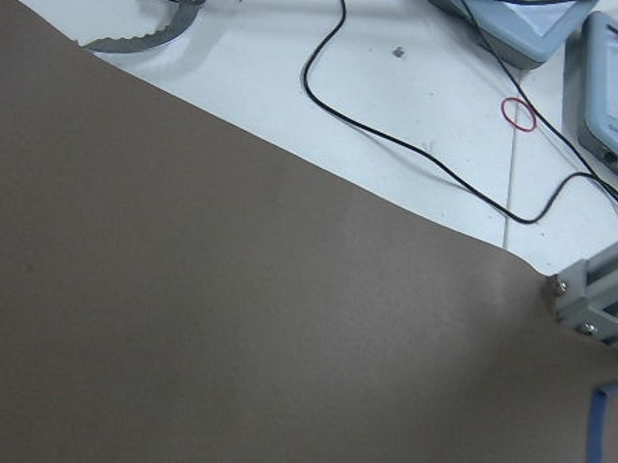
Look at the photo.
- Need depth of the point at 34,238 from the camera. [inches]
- 10.0 in or so.
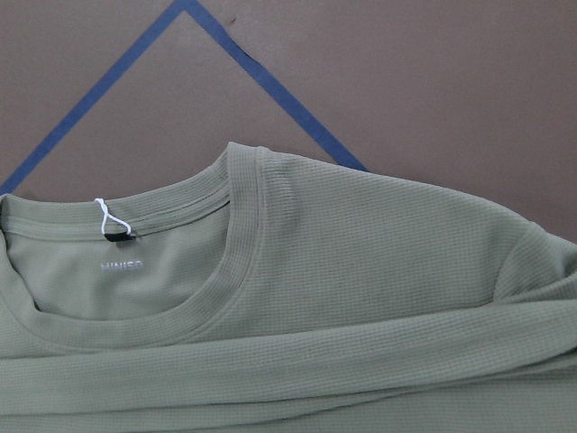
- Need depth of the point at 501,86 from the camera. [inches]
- 9.2 in or so.
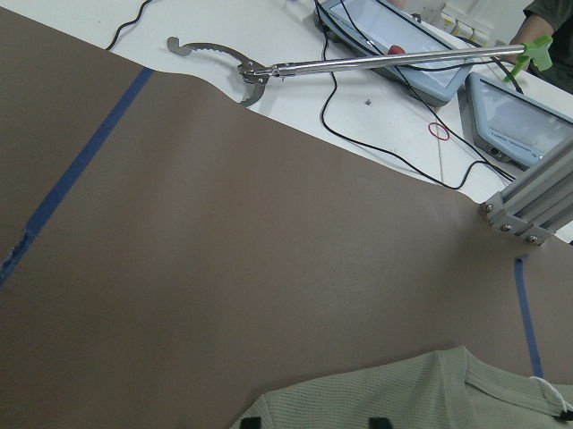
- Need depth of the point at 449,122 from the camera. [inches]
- 29.4 in or so.
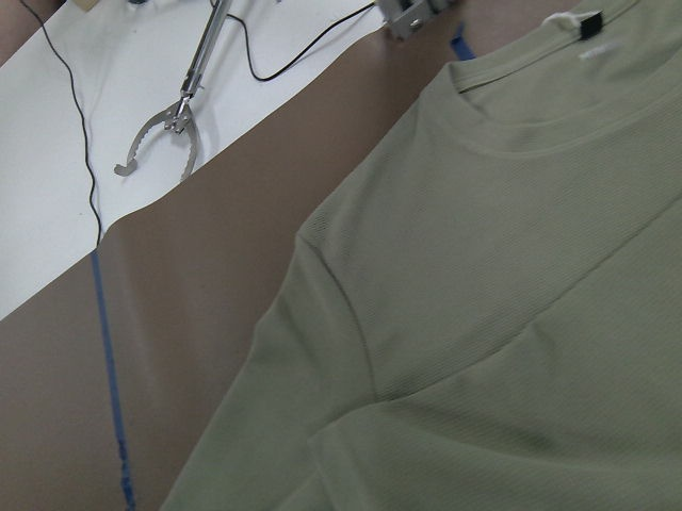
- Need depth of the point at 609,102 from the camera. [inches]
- 12.2 in or so.
